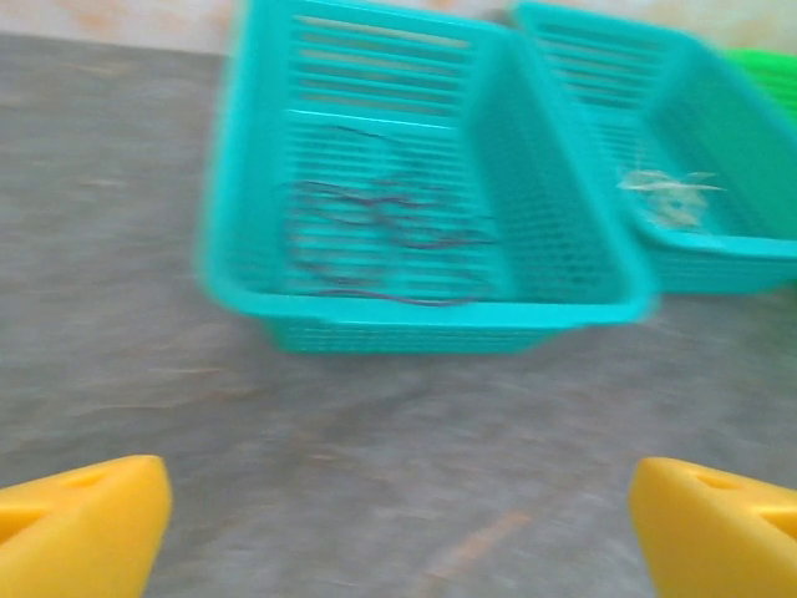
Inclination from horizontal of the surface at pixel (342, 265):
0°
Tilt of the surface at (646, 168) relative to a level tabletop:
4°
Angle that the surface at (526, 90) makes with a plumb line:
15°
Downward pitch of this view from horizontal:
52°
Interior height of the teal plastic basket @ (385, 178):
0.101 metres
